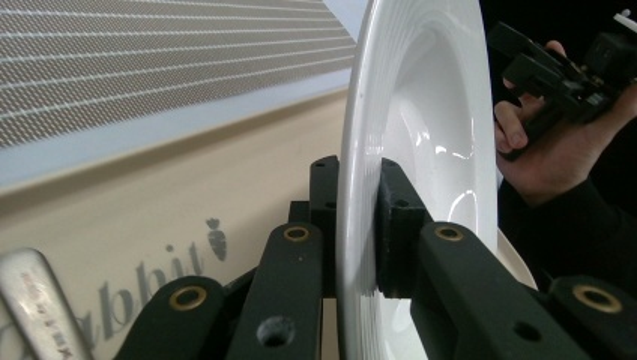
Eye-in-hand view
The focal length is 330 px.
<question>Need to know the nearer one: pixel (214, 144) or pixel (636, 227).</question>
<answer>pixel (214, 144)</answer>
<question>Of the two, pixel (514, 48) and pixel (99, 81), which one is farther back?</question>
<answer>pixel (514, 48)</answer>
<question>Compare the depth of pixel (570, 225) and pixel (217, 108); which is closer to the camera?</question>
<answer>pixel (217, 108)</answer>
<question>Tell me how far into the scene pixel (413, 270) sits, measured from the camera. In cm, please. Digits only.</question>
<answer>8.1</answer>
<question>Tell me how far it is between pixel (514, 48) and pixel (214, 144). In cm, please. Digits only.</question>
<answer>35.0</answer>
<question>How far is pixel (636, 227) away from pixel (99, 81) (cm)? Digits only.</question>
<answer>48.9</answer>
